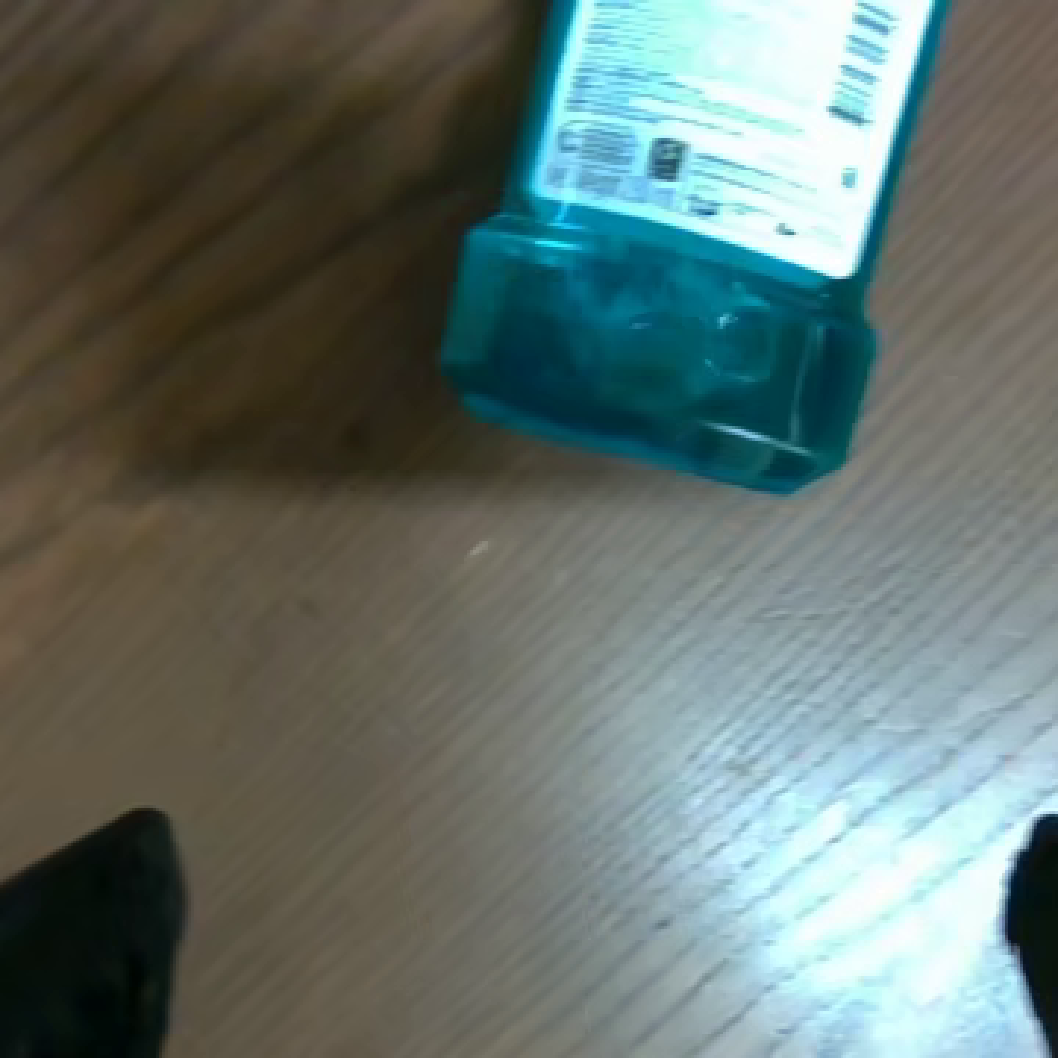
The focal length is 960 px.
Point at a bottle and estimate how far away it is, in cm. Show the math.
Location: (656, 336)
Edges: (512, 175), (877, 250)
Apparent span = √((877 − 512)² + (250 − 175)²) = 373 px
Real span ≈ 6.3 cm
Distance from the camera = focal length × real span ÷ apparent span = 960 × 6.3 ÷ 373 = 16.2 cm
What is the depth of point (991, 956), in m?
0.208
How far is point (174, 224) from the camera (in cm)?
19.5
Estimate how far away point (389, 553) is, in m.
0.201
